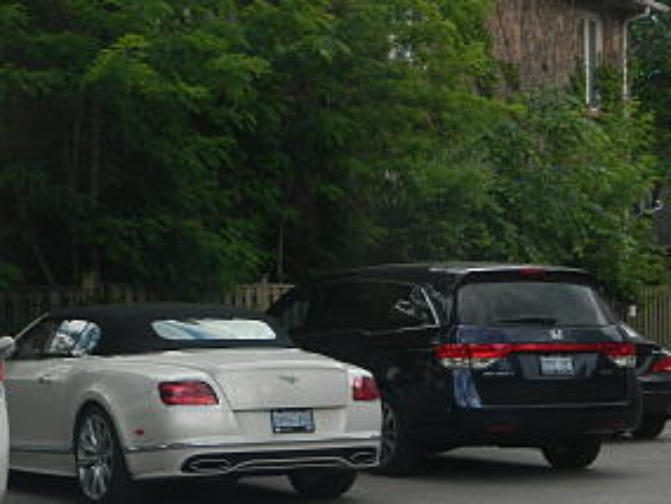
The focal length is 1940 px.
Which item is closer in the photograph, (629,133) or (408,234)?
(408,234)

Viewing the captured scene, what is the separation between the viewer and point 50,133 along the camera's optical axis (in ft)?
66.3

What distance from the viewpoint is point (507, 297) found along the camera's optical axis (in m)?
16.0

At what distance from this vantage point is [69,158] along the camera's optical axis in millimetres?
19903

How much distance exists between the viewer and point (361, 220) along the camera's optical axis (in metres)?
23.1

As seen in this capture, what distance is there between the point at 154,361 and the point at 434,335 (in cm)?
297

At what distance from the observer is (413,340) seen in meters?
15.9

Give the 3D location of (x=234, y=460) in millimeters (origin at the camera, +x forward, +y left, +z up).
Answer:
(13118, 687, -1413)

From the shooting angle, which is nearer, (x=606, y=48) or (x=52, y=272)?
(x=52, y=272)

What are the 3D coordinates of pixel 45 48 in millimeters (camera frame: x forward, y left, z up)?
(18312, 2720, 1910)

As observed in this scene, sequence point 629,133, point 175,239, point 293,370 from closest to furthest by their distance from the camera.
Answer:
point 293,370 → point 175,239 → point 629,133

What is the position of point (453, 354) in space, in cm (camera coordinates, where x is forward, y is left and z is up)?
(1556, -94, -82)

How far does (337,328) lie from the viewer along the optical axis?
16946 mm

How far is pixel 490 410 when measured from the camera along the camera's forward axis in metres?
15.5

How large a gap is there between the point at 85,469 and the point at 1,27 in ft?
19.7

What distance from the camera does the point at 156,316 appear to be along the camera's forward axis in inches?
561

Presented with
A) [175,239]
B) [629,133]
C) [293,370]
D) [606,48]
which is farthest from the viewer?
[606,48]

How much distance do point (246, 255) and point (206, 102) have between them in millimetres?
2195

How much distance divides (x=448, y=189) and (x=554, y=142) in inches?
185

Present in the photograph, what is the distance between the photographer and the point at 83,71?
59.9 feet

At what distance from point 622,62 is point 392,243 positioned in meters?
15.5

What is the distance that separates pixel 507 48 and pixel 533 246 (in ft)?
27.3

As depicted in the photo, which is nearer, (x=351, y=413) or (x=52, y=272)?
(x=351, y=413)
